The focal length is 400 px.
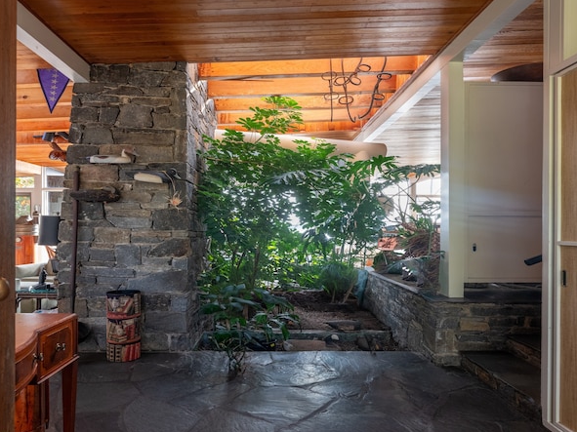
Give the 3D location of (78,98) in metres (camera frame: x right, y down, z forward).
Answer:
(-1.88, -1.05, 3.61)

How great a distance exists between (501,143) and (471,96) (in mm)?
455

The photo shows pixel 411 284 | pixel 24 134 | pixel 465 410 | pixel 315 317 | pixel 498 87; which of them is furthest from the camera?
pixel 24 134

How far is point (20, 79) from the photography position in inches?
151

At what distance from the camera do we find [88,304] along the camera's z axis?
3579 mm

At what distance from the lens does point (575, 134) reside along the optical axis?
186 centimetres

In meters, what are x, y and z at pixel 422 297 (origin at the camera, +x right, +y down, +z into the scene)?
(1.13, 0.70, 3.34)

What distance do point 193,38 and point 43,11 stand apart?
0.99 meters

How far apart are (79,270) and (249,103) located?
308cm

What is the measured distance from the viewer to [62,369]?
5.74 ft

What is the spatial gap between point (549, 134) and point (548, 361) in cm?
116

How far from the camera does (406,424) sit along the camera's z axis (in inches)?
86.9

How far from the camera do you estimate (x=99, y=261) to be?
358cm

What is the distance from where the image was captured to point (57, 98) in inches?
144

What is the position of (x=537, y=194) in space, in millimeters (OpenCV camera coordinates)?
(2005, -172, 3155)

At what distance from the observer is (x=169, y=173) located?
3.52 meters

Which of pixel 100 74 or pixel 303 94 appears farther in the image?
pixel 303 94

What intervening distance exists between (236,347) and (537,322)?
2406 millimetres

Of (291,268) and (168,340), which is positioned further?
(291,268)

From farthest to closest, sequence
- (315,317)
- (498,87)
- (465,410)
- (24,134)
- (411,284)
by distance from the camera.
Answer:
(24,134), (315,317), (411,284), (498,87), (465,410)

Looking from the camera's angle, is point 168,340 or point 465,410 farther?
point 168,340

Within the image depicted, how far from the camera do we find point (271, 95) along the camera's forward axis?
4844 mm

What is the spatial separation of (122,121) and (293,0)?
6.27 ft
